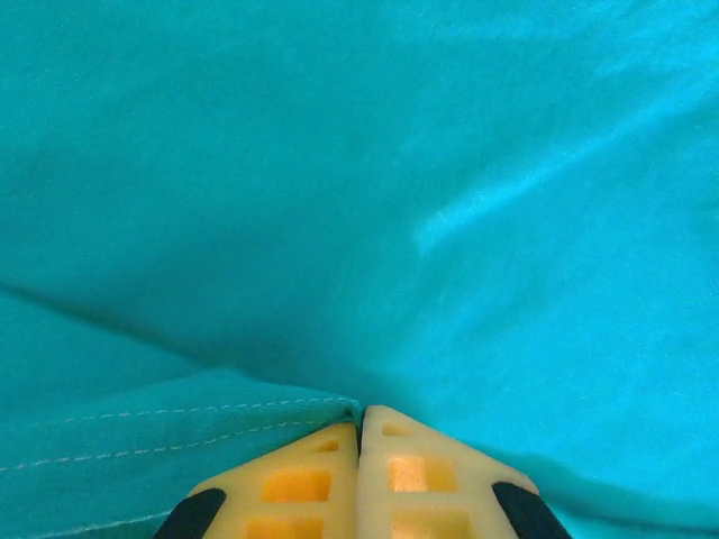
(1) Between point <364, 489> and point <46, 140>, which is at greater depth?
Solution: point <46, 140>
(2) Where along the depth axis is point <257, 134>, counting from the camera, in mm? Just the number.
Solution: 99
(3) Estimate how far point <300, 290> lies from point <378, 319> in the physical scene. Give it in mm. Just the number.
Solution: 22
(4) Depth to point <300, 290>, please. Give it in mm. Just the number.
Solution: 110
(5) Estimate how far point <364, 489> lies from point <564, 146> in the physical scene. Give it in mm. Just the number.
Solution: 92
